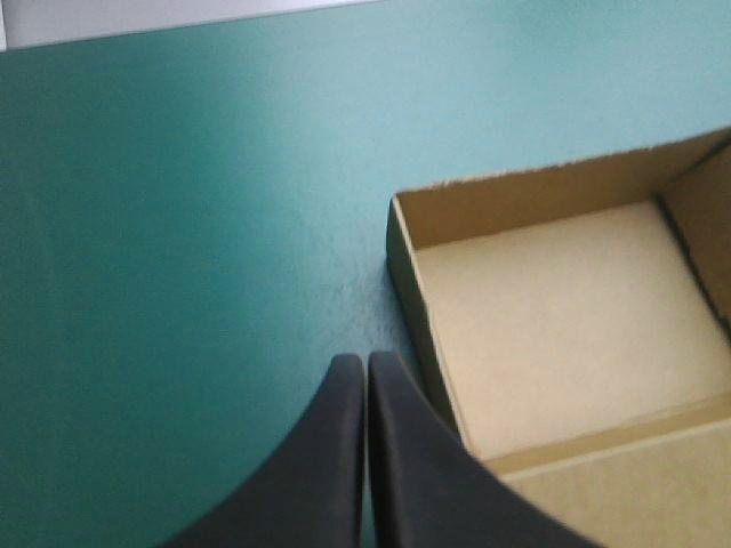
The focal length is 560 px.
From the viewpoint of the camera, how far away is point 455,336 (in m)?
0.451

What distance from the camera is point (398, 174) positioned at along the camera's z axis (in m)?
0.519

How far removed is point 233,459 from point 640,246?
36.8 centimetres

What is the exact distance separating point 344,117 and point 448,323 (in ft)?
0.743

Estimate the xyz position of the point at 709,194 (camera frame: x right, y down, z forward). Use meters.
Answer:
(0.266, -0.039, 0.436)

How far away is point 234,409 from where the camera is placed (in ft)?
1.417

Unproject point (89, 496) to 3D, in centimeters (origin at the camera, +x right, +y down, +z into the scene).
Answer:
(-19.4, 17.9, 40.8)

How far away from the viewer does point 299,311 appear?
46.4 centimetres

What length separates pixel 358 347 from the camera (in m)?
0.451

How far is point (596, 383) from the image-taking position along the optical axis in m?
0.431

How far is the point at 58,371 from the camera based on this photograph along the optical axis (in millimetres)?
446

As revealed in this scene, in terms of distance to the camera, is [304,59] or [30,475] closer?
[30,475]

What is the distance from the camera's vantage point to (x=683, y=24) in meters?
0.590

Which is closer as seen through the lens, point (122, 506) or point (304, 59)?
point (122, 506)

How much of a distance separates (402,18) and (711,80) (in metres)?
0.311

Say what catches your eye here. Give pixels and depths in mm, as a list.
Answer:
- box [548, 331]: 449 mm

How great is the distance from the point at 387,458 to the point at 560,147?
0.499m
